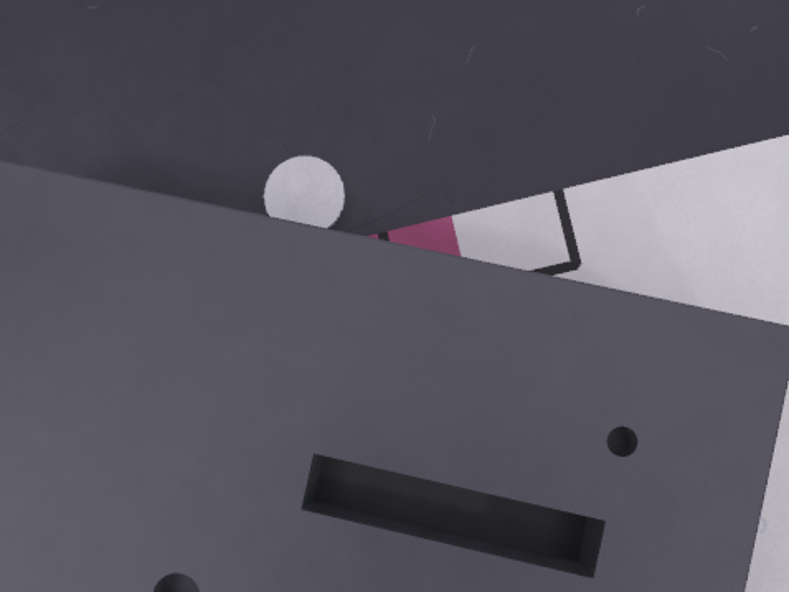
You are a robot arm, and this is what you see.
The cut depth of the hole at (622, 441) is 0.008 metres.
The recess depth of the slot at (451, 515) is 0.021 metres.
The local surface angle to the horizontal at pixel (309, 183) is 0°.
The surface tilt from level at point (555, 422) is 0°.
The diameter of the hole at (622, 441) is 0.006 metres.
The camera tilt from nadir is 7°.
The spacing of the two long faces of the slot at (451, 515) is 0.011 metres.
